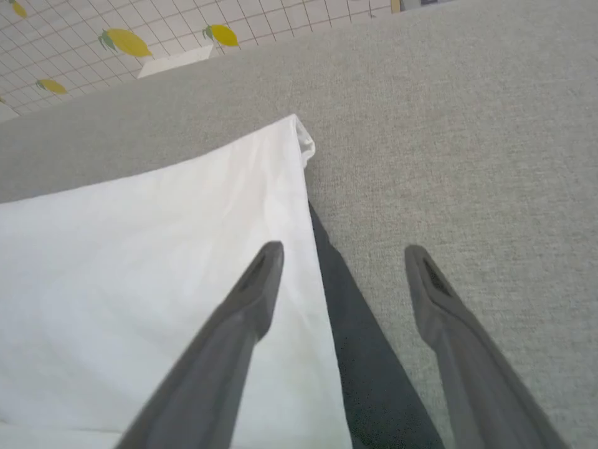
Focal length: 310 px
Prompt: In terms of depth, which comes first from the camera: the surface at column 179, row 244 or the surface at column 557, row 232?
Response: surface at column 557, row 232

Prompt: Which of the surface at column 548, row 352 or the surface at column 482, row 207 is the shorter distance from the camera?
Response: surface at column 548, row 352

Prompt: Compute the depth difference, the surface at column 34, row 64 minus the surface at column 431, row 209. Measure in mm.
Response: 766

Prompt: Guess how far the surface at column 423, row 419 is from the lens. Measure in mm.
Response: 111

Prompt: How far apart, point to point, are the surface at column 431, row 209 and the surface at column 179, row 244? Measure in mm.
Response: 142

